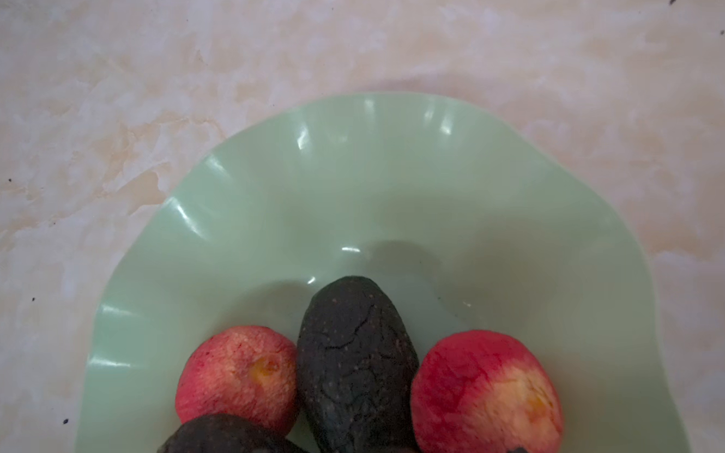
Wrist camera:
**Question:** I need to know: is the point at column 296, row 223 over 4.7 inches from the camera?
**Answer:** Yes.

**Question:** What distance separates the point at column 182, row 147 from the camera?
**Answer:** 10.9 inches.

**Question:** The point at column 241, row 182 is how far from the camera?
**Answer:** 7.1 inches.

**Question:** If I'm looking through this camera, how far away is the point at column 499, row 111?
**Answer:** 8.4 inches.

